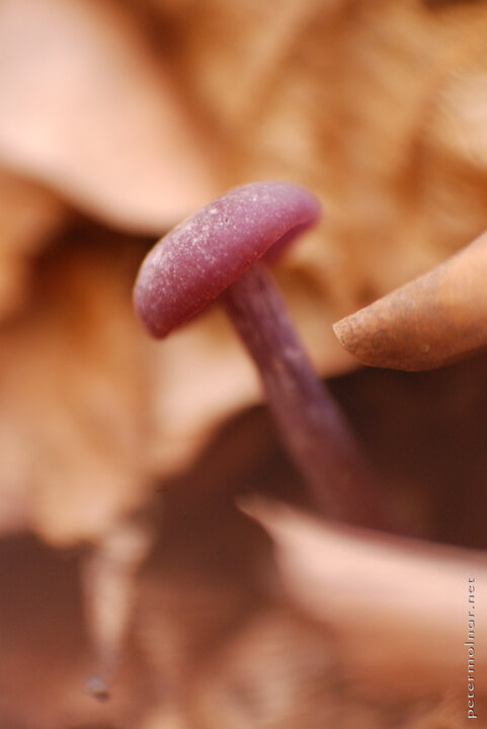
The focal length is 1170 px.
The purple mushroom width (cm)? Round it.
Roughly 2 cm.

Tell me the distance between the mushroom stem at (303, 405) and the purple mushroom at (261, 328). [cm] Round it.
Close to 1 cm.

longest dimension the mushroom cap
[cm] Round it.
2 cm, roughly.

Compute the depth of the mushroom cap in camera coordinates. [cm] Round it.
Estimated at 10 cm.

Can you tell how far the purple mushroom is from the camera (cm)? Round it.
12 cm or so.

